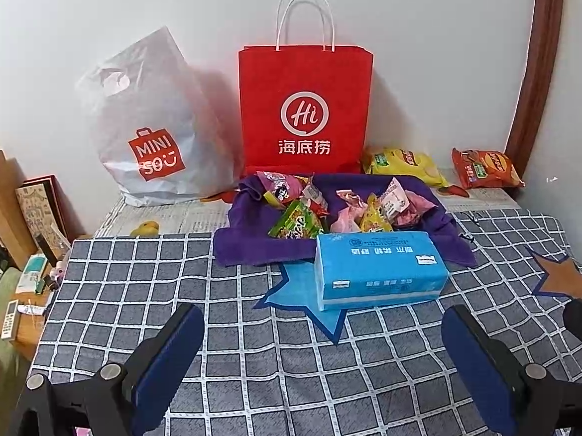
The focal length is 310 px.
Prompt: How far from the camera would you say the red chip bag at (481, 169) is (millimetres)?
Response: 660mm.

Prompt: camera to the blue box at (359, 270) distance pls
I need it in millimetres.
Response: 345mm.

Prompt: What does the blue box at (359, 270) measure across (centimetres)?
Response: 9.4cm.

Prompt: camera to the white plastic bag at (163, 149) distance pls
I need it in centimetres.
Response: 47.4cm.

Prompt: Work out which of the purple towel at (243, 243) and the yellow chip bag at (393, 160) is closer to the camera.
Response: The purple towel.

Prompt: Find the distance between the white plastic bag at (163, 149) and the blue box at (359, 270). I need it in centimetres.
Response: 39.1cm.

